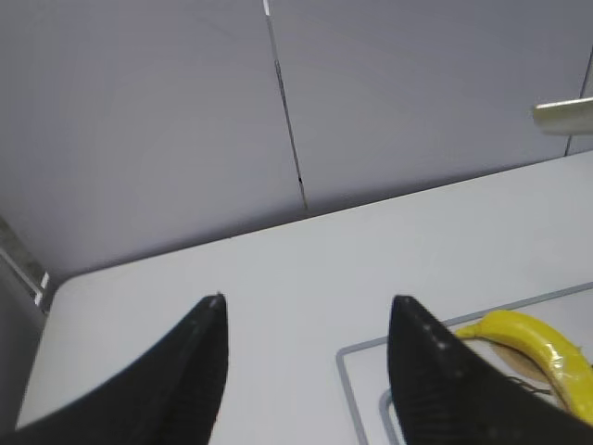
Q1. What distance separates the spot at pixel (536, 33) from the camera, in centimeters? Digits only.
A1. 56

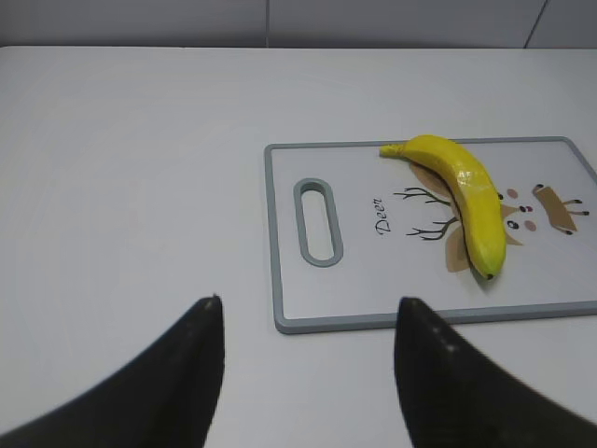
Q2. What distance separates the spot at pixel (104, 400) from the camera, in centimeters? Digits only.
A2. 7

